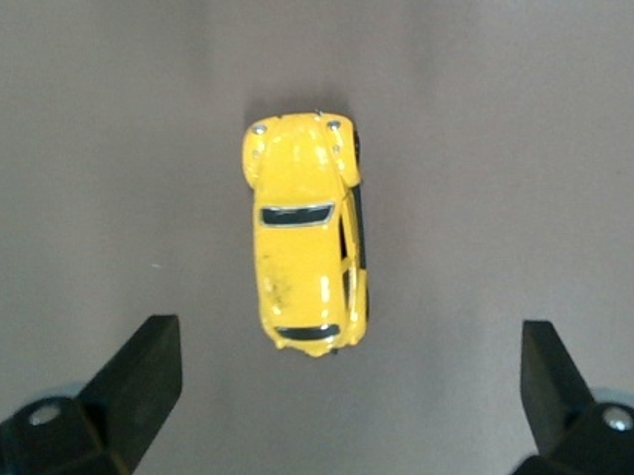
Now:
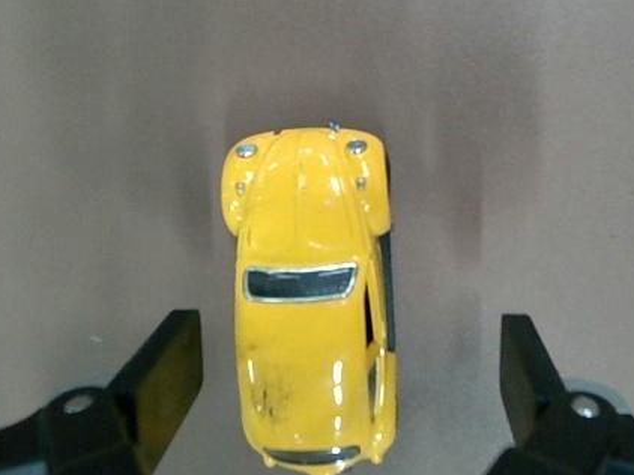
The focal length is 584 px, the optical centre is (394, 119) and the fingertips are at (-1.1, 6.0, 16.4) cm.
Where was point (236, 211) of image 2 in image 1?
[253, 170]
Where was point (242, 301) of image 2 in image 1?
[259, 228]
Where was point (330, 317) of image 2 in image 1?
[316, 237]
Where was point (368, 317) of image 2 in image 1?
[342, 239]
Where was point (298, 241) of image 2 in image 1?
[294, 188]
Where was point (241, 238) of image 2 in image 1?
[256, 189]
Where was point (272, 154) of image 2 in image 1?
[276, 131]
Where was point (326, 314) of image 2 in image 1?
[314, 235]
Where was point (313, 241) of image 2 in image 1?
[304, 188]
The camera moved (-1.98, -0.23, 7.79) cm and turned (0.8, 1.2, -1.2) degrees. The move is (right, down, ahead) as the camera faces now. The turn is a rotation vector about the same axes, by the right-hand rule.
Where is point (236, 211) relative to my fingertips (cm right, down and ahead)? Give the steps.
Match in image 1: (253, 170)
Lens distortion: small
Without the rotation = (253, 170) rotated by (-0.8, -1.2, 1.2) degrees = (239, 175)
Disparity in y = 175 − 211 = -36 px
Pixels from centre = 175 − 119 = 56 px
Depth = (focal length × move down − pixels from centre × move ahead) / disparity = (584 × (-0.23) − 56 × 7.79) / (-36) = (-134.32 − 436.24) / (-36) = -570.56 / (-36) = 15.8 cm
Right of the camera = (x − centre x) × depth / focal length = (236 − 394) × 15.8 / 584 = -4.3 cm
Down from the camera = (y − centre y) × depth / focal length = (211 − 119) × 15.8 / 584 = 2.5 cm
Offset = (right, down, depth) − fingertips = (-4.3, 2.5, 15.8) − (-1.1, 6.0, 16.4) = (-3.2, -3.5, -0.6) cm
Is that point where the fingertips would close? no
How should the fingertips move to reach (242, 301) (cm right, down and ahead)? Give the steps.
Match in image 1: (259, 228)
Lens distortion: small
Without the rotation = (259, 228) rotated by (-0.8, -1.2, 1.2) degrees = (243, 234)
Disparity in y = 234 − 301 = -67 px
Pixels from centre = 234 − 119 = 115 px
Depth = (focal length × move down − pixels from centre × move ahead) / disparity = (584 × (-0.23) − 115 × 7.79) / (-67) = (-134.32 − 895.85) / (-67) = -1030.17 / (-67) = 15.4 cm
Right of the camera = (x − centre x) × depth / focal length = (242 − 394) × 15.4 / 584 = -4.0 cm
Down from the camera = (y − centre y) × depth / focal length = (301 − 119) × 15.4 / 584 = 4.8 cm
Offset = (right, down, depth) − fingertips = (-4.0, 4.8, 15.4) − (-1.1, 6.0, 16.4) = (-2.9, -1.2, -1.0) cm
Is that point where the fingertips would close? maybe
